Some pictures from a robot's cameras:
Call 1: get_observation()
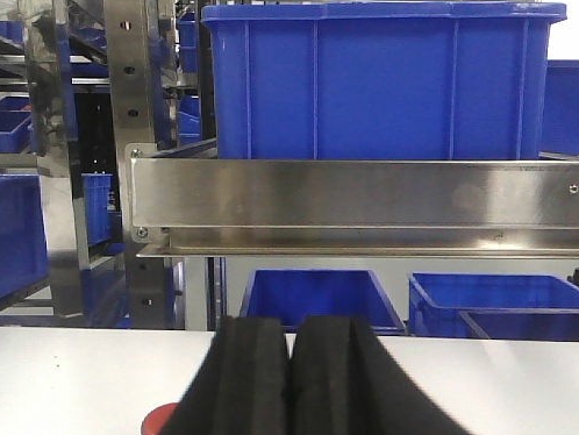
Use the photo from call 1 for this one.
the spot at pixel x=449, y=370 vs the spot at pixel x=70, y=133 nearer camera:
the spot at pixel x=449, y=370
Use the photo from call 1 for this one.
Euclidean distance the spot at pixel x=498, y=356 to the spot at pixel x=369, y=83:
11.5 inches
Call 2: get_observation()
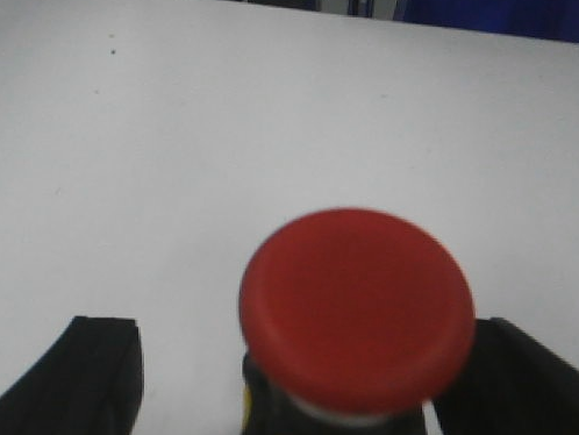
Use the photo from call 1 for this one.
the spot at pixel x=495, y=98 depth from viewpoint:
23.1 inches
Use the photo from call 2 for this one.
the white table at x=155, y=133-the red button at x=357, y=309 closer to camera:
the red button
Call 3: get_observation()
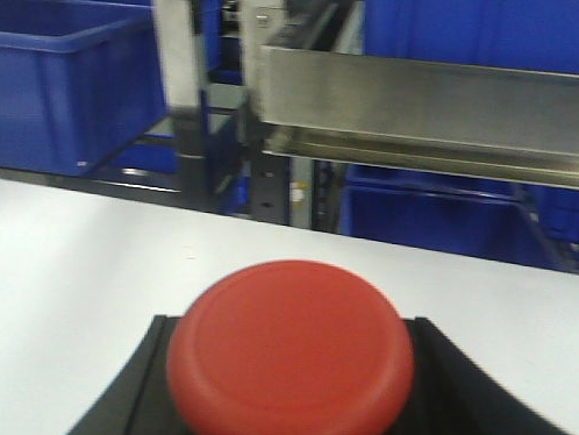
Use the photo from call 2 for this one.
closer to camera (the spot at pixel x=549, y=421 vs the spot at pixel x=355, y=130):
the spot at pixel x=549, y=421
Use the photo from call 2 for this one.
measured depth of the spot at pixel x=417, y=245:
3.5 inches
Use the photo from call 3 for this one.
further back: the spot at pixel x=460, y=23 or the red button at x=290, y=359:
the spot at pixel x=460, y=23
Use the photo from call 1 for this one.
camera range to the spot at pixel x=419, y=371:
20.3 inches
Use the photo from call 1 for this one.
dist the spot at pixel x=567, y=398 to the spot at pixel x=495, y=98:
11.5 inches
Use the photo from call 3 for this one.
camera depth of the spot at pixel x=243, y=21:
23.7 inches
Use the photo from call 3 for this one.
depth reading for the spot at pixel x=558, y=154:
19.9 inches
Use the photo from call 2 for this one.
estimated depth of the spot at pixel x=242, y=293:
3.5 inches
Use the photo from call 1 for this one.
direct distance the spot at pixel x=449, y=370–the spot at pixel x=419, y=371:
1.1 inches
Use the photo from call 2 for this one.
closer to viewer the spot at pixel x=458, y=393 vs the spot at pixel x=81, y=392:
the spot at pixel x=81, y=392
